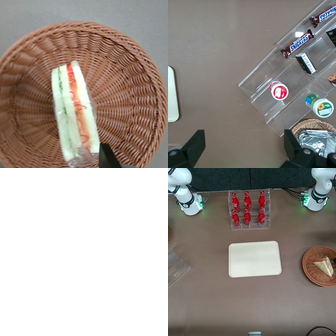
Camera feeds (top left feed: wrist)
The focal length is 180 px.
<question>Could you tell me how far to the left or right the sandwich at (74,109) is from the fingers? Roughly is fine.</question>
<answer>Roughly 3cm to the right for the sandwich at (74,109).</answer>
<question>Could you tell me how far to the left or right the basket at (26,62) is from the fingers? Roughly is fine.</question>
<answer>Roughly 4cm to the left for the basket at (26,62).</answer>
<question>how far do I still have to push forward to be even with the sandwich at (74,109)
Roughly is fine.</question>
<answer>Roughly 9cm ahead of the tips.</answer>
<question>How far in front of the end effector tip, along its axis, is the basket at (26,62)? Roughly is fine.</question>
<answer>15cm.</answer>
